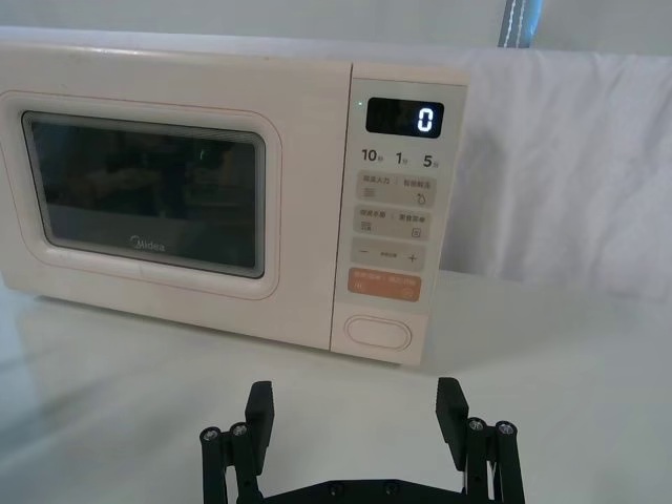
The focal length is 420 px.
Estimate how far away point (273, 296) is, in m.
0.365
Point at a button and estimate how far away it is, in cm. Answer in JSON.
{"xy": [372, 331], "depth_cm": 35.5}
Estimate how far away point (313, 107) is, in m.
0.298
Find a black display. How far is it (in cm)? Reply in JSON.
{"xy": [406, 118], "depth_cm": 28.7}
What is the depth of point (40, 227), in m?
0.391
